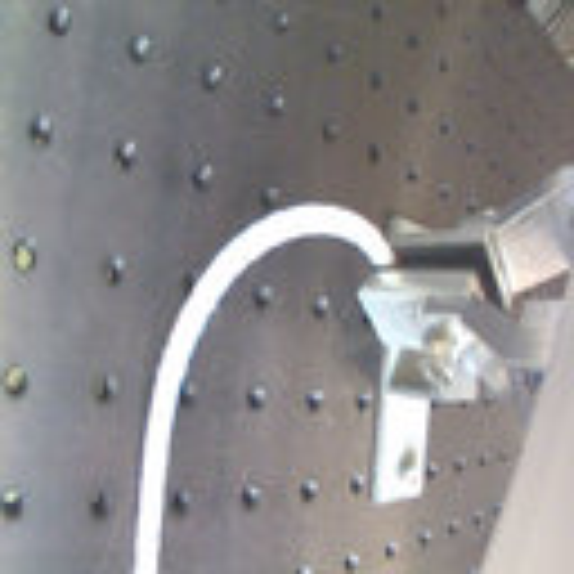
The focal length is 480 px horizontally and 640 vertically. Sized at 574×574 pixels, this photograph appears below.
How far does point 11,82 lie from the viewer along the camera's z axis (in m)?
0.10

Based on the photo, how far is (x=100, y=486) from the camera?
0.12 metres

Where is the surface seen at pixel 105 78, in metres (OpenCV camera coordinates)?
(-0.049, -0.044, 0.121)

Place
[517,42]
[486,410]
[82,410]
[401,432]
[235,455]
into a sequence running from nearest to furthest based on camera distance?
[82,410] < [235,455] < [401,432] < [486,410] < [517,42]

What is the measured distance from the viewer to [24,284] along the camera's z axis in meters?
0.11

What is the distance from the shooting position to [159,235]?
5.13 inches

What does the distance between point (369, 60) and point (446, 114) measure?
0.177 feet

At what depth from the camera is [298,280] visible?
0.523 ft

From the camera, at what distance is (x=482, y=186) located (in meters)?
0.23

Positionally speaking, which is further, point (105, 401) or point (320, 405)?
point (320, 405)

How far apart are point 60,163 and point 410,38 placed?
16.0cm

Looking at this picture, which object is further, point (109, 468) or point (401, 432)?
point (401, 432)

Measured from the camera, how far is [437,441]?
206 millimetres

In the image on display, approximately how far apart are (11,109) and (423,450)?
183 millimetres

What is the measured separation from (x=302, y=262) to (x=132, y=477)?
0.08 meters

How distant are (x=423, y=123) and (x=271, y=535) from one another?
146 mm

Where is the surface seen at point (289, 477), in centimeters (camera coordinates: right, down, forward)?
(0.2, 4.7, 15.6)

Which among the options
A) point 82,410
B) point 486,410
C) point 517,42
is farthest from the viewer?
point 517,42

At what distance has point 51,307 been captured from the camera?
0.367 feet

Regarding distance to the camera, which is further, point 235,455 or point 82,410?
point 235,455

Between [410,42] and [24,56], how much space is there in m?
0.17

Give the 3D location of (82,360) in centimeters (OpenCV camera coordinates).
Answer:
(-5.2, 1.4, 11.7)

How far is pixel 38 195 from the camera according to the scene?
0.11m
